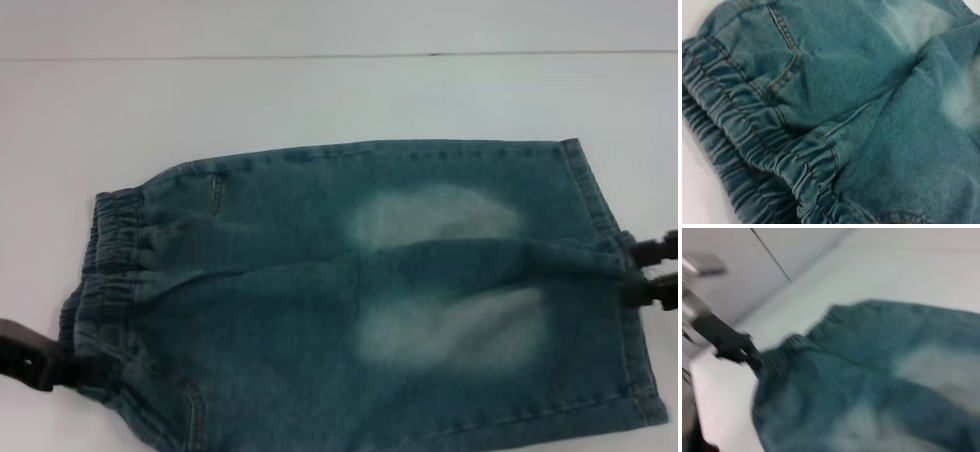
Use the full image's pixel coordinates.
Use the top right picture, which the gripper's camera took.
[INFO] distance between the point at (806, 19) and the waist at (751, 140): 15.1 centimeters
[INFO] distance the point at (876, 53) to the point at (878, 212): 17.3 centimeters
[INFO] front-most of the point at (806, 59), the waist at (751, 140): the waist at (751, 140)
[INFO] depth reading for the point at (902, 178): 25.5 centimeters
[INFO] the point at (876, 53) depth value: 32.0 centimeters
